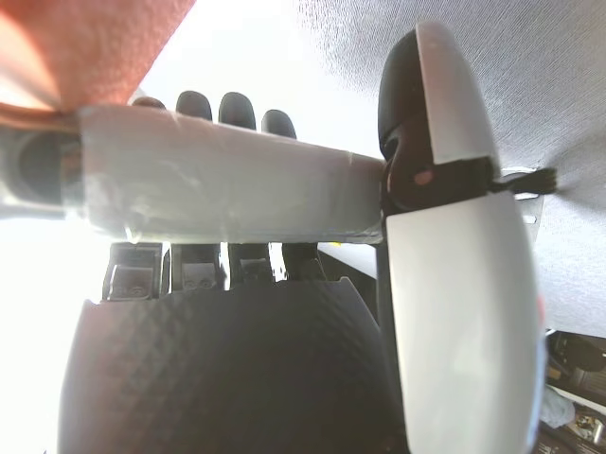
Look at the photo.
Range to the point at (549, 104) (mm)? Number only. 106
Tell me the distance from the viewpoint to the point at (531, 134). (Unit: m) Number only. 0.12
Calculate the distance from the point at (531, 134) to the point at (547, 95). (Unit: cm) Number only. 2
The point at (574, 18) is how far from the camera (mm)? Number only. 79
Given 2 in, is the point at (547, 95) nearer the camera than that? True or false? false
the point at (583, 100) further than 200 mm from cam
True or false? false
